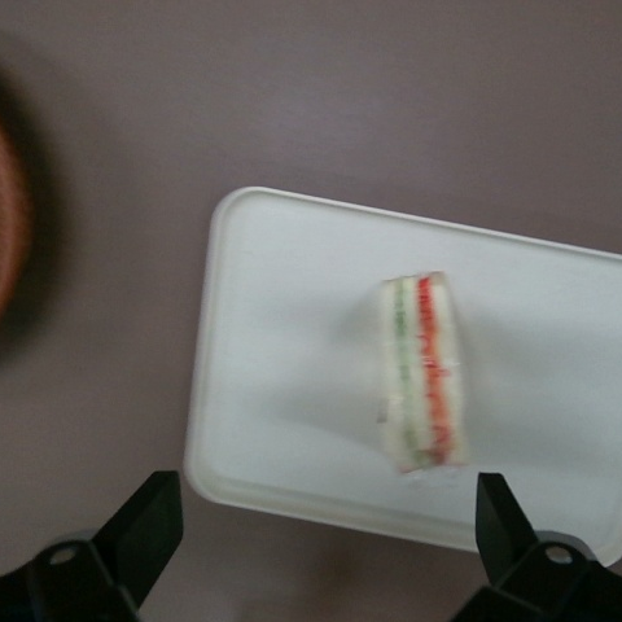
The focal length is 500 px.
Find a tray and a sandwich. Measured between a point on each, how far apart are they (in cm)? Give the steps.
Tray: at (574, 376), depth ≈ 39.9 cm
Sandwich: at (423, 376), depth ≈ 34.1 cm
Difference in the image plane ≈ 12.7 cm
Depth difference = 39.9 - 34.1 = 5.8 cm
Distance = sqrt(difference in the image plane^2 + depth difference^2) = sqrt(12.7^2 + 5.8^2) = 14.0 cm
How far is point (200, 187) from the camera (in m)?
0.383
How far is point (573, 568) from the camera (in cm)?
9.9
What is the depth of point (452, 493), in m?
0.427
